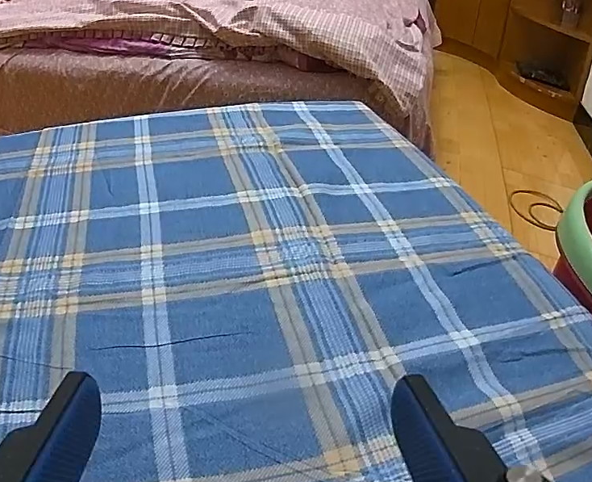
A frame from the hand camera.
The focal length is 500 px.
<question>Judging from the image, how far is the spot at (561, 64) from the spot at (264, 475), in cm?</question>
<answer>Around 282.4 centimetres.</answer>
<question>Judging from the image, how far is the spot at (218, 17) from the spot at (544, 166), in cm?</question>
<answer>Around 141.7 centimetres.</answer>
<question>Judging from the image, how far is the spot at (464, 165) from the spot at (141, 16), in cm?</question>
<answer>Around 119.4 centimetres.</answer>
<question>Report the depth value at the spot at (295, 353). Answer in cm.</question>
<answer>Around 23.3 centimetres.</answer>
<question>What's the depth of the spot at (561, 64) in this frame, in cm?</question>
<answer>Around 233.4 centimetres.</answer>
